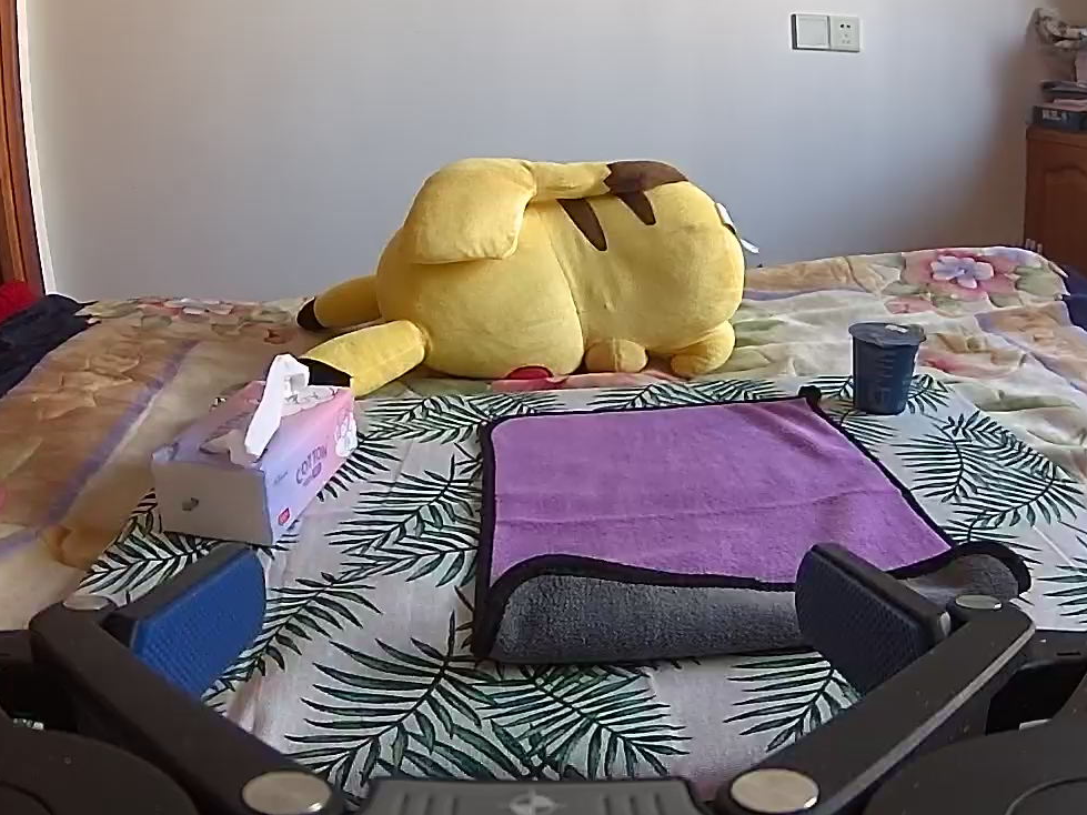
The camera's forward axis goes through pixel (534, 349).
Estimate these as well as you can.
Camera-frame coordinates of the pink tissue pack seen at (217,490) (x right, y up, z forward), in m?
(-0.186, -0.076, 0.451)
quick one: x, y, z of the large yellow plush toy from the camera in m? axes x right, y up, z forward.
(0.024, 0.085, 0.778)
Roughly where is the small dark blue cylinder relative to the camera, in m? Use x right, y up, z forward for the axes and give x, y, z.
(0.270, 0.012, 0.606)
